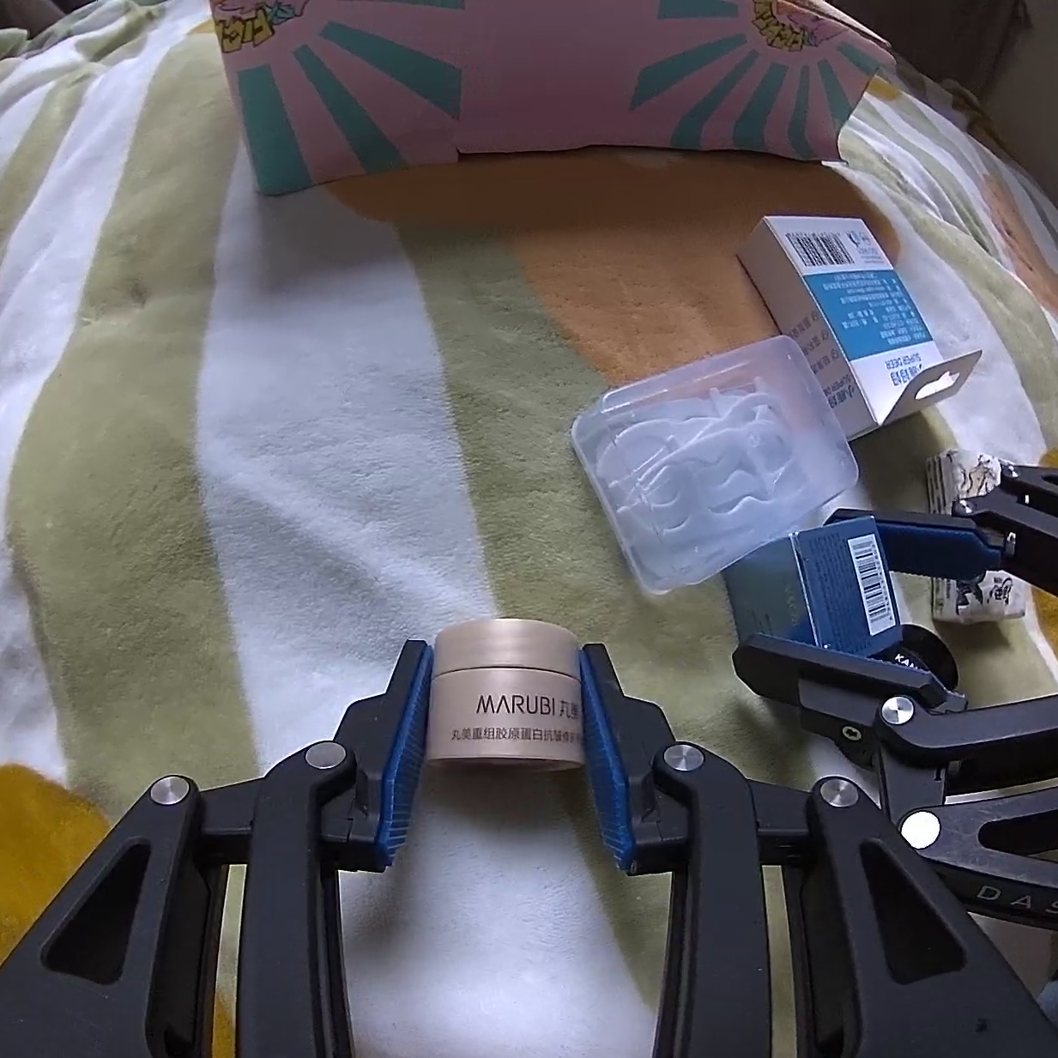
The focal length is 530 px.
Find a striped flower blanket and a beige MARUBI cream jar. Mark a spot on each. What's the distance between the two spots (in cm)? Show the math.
Striped flower blanket: pixel (162, 430), depth ≈ 14.5 cm
Beige MARUBI cream jar: pixel (505, 700), depth ≈ 9.9 cm
Difference in the image plane ≈ 13.0 cm
Depth difference = 14.5 - 9.9 = 4.6 cm
Total distance = √(difference in the image plane² + depth difference²) = √(13.0² + 4.6²) = 13.8 cm
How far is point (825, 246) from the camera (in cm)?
15.6
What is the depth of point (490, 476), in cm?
14.7
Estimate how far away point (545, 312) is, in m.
0.165
